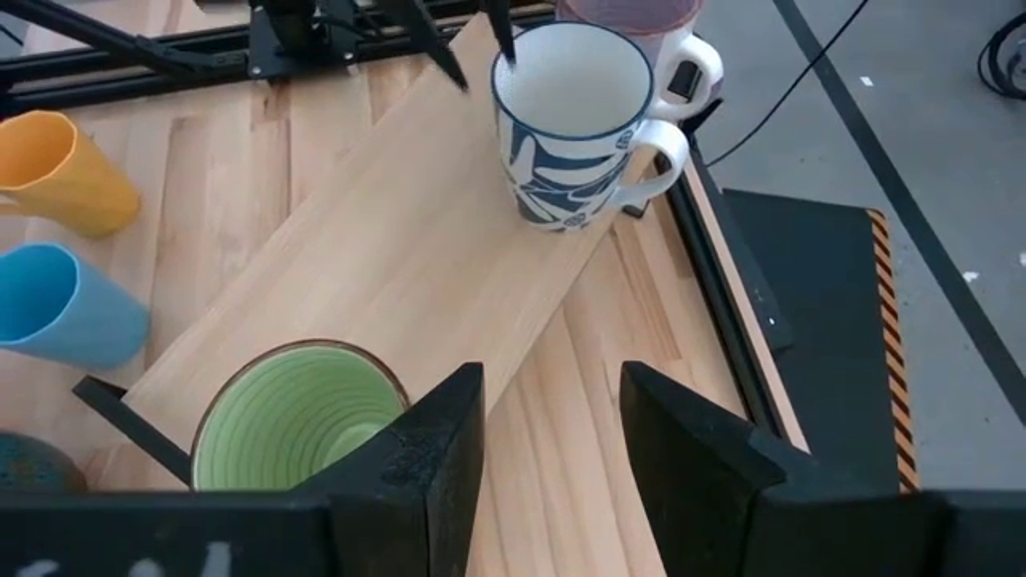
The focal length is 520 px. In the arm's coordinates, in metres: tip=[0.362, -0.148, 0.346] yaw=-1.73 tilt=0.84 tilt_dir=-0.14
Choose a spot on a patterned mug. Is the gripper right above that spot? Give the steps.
Patterned mug: pixel (565, 119)
Going straight down, the gripper lands at: (530, 517)
Offset right in the image ≈ 0.016 m
Offset up in the image ≈ 0.169 m
Image right, in the arm's axes = (cos(yaw), sin(yaw)) = (cos(-1.73), sin(-1.73)) = (-0.159, -0.987)
Image up, in the arm's axes = (-sin(yaw), cos(yaw)) = (0.987, -0.159)
Move = offset right * image right + offset up * image up = 0.016 * (-0.159, -0.987) + 0.169 * (0.987, -0.159) = (0.164, -0.043) m
New position = tip + move = (0.362, -0.148) + (0.164, -0.043) = (0.526, -0.191) m
Length of the move = sqrt(0.164^2 + (-0.043)^2) = 0.170 m
Lined up (within 0.02 m)? 0.170 >= 0.02, so no
